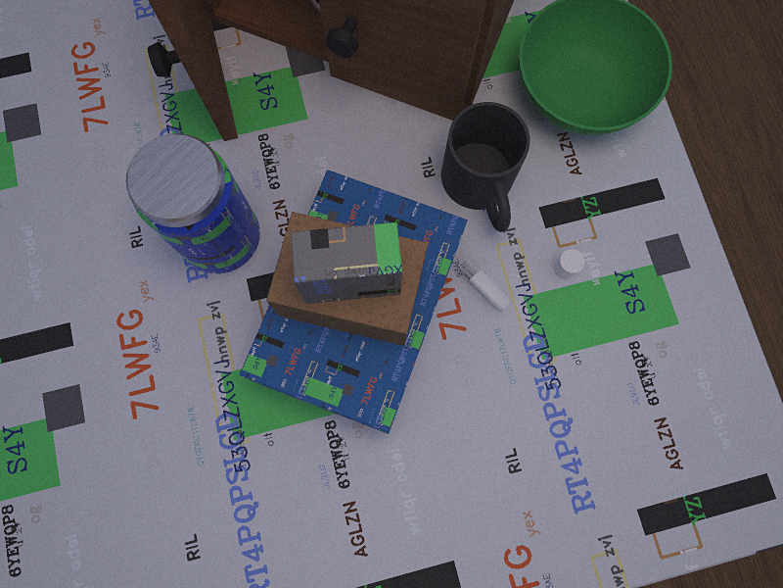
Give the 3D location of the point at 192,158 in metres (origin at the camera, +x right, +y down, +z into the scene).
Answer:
(-0.146, -0.099, 0.482)

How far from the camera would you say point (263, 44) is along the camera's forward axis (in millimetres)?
663

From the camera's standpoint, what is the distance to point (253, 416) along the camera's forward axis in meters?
0.58

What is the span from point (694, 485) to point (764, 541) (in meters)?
0.07

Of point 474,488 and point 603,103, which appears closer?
point 474,488

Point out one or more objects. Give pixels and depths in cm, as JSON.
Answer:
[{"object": "mug", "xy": [484, 151], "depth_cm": 63.4}, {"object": "bowl", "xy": [594, 65], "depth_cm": 65.5}]

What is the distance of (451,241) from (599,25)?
0.28 meters

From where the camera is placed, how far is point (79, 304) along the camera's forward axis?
0.60m

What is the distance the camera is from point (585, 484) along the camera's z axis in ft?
1.87

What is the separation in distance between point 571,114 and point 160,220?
0.40 metres

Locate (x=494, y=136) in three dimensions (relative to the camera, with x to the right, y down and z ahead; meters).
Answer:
(0.097, -0.147, 0.615)

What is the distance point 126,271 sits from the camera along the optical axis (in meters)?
0.61

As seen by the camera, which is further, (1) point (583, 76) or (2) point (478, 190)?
(1) point (583, 76)

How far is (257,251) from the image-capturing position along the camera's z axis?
615 mm

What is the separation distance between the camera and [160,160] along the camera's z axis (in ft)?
1.58

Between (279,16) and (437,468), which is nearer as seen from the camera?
(437,468)

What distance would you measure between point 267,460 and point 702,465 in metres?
0.38

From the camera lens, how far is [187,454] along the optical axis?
0.57m
